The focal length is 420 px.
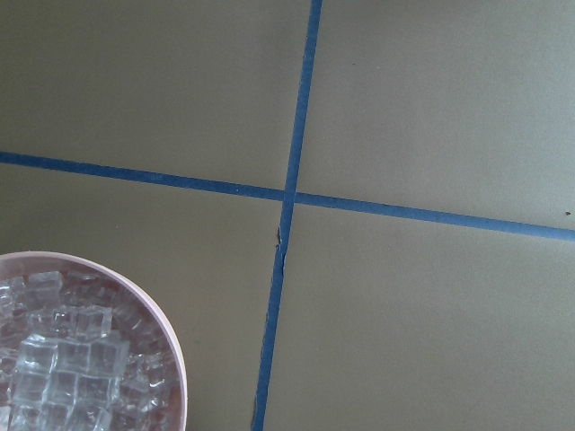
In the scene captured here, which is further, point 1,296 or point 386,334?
point 386,334

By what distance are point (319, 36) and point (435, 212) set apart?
197 mm

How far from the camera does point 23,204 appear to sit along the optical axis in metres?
0.37

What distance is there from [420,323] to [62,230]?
1.094 feet

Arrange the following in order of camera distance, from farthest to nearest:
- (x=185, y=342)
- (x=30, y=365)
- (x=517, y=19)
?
1. (x=517, y=19)
2. (x=185, y=342)
3. (x=30, y=365)

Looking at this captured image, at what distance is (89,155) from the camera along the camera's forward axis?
376 mm

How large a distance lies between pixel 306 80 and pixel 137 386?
29.5cm

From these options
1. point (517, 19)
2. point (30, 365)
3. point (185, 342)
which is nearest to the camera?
point (30, 365)

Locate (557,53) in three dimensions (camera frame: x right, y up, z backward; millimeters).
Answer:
(259, 155, -398)

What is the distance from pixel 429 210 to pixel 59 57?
0.37m

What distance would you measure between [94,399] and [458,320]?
0.31 metres

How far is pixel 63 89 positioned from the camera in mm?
379

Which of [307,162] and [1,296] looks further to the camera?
[307,162]

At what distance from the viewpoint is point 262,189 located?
0.38m

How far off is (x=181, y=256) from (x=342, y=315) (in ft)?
0.51

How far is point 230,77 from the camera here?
0.39 m

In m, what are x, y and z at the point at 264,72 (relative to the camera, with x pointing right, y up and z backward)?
(-0.022, 0.132, -0.387)

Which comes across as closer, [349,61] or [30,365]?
[30,365]

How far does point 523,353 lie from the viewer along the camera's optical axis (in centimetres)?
37.9

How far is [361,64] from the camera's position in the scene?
1.282 feet

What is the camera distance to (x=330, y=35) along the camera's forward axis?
0.39 metres

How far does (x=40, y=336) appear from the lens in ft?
1.03

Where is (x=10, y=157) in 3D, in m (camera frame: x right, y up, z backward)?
(-0.251, 0.051, -0.373)
